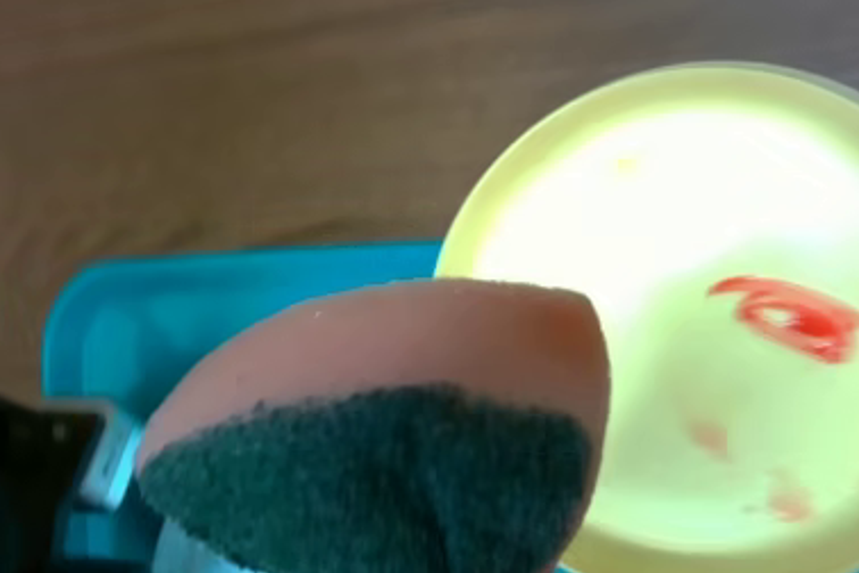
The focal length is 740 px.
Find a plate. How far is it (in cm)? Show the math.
Pixel: (721, 194)
Endpoints: (636, 75), (853, 568)
Apparent span = √((853 - 636)² + (568 - 75)²) = 539 px
Real span ≈ 18.6 cm
Depth = focal length · real span / apparent span = 740 · 18.6 / 539 = 25.5 cm
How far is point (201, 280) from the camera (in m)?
0.354
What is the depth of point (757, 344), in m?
0.259
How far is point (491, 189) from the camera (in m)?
0.278
